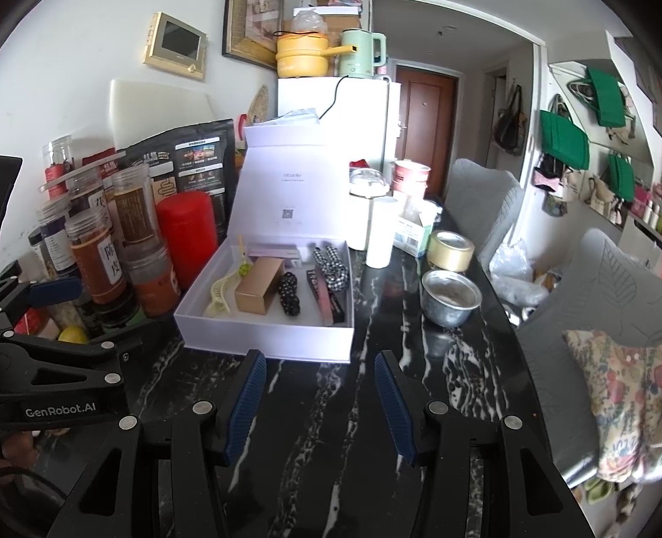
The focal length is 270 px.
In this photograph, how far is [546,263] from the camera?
1.682 meters

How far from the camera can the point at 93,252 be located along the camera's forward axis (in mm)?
221

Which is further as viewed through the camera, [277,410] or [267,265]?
[267,265]

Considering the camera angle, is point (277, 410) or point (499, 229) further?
point (499, 229)

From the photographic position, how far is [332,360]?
31.3 centimetres

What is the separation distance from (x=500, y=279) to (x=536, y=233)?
56.8 cm

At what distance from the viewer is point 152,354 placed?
29.0cm

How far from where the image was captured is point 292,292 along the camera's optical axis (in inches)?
15.21

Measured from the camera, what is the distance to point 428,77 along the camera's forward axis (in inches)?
112.85

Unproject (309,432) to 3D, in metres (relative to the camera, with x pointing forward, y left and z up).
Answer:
(0.232, 0.021, -0.166)

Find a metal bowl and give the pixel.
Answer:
(449, 295)

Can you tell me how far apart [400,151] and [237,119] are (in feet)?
10.756

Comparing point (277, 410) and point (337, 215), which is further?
point (337, 215)

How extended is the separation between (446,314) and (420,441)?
31.5 centimetres

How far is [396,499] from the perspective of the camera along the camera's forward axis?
170 mm

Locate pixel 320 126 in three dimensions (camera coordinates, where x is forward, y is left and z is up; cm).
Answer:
(48.8, 1.9, 29.3)

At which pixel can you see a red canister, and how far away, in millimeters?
[186, 237], 365 millimeters

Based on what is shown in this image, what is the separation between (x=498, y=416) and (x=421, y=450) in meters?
0.281

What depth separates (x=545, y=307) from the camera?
0.449 metres
